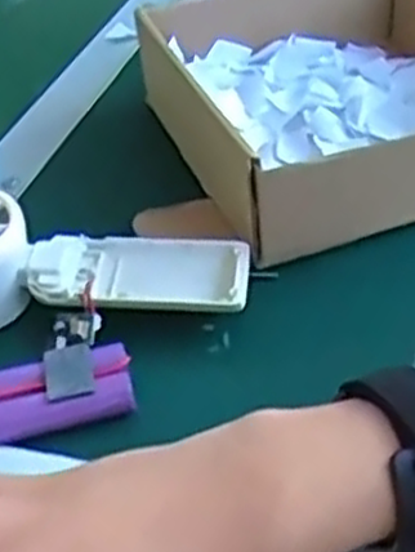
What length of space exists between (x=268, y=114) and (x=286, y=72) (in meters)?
0.040

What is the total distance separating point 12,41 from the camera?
0.952 metres

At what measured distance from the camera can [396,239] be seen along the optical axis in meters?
0.516

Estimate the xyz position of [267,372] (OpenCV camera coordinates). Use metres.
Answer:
(0.030, 0.047, 0.461)

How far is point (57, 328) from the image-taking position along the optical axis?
18.21 inches

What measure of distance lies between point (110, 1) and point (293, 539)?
0.748m

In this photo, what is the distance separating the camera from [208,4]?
2.055ft

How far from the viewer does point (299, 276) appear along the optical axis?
49.9 centimetres

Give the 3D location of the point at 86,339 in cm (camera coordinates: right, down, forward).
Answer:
(-5.6, 2.9, 44.6)

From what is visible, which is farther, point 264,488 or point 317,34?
point 317,34

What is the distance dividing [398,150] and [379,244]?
6.2cm

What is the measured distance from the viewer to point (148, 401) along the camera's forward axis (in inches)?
17.50

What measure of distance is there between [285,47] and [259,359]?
26.0 cm

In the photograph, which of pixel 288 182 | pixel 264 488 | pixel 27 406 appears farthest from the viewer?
pixel 288 182

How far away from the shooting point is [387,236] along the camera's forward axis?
51.6cm

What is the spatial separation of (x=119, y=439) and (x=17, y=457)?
4.6cm

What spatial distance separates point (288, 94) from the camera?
0.590m

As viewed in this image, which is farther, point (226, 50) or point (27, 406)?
point (226, 50)

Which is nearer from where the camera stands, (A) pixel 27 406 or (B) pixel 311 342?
(A) pixel 27 406

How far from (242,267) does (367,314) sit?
2.83 inches

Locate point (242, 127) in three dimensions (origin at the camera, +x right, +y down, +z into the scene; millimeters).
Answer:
(22, -94, 581)

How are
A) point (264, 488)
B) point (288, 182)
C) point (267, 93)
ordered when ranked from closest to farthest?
point (264, 488)
point (288, 182)
point (267, 93)

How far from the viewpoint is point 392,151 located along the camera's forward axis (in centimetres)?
47.5
